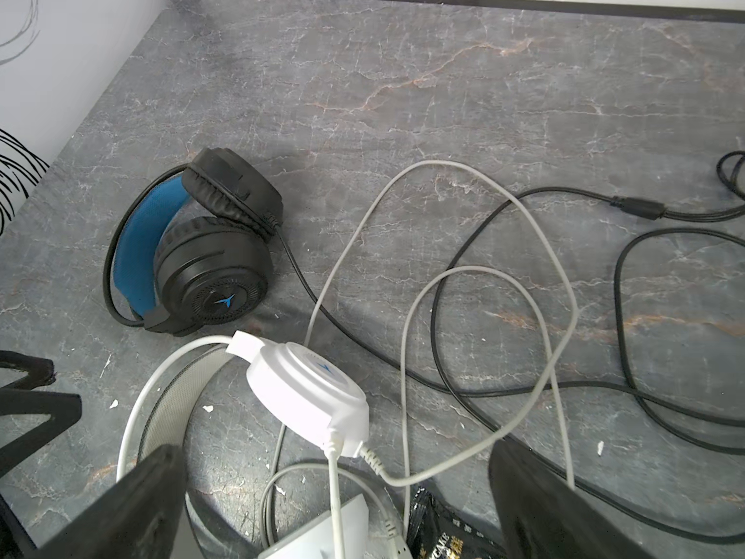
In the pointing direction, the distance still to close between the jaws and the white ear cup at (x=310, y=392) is 3.7 inches.
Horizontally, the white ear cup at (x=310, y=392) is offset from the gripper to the left.
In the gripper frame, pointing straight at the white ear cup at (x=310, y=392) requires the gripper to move down.
